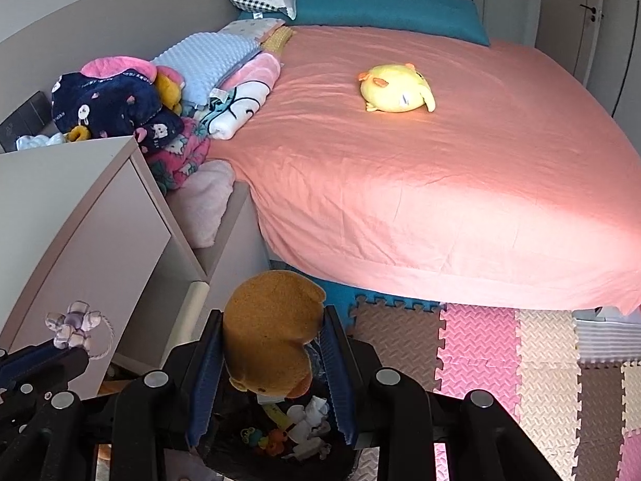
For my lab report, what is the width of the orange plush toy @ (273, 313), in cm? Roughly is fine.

Roughly 3 centimeters

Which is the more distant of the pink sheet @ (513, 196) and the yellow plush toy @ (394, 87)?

The yellow plush toy

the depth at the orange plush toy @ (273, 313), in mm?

Roughly 105 millimeters

